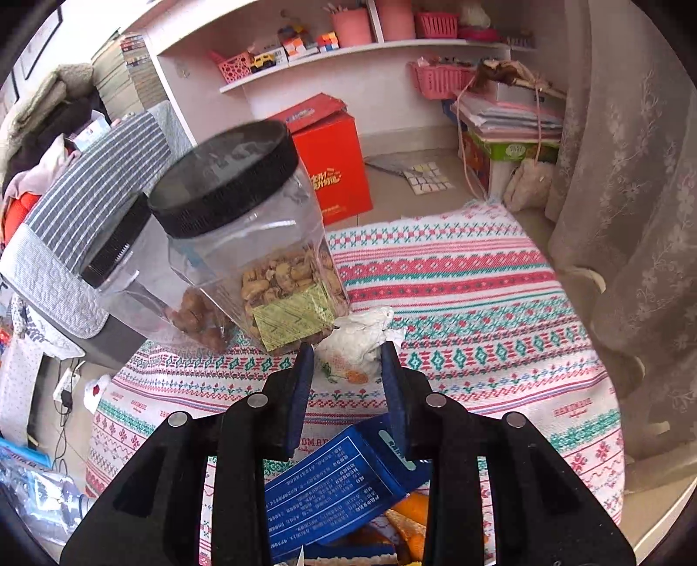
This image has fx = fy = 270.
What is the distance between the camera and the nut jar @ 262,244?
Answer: around 13.4 cm
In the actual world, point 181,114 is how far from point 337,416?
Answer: around 67.0 cm
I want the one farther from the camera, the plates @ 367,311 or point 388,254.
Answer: I can't find the plates in this picture.
